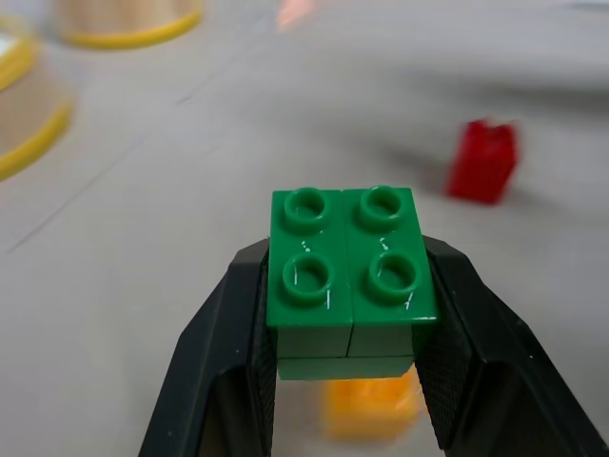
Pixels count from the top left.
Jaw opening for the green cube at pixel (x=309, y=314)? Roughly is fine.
Approx. 15 mm.
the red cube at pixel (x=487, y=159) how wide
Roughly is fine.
Approx. 31 mm.
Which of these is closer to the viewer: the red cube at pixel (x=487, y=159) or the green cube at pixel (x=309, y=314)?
The green cube.
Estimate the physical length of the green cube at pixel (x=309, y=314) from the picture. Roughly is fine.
Approx. 36 mm.
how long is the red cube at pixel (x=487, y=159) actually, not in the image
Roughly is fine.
Approx. 44 mm.
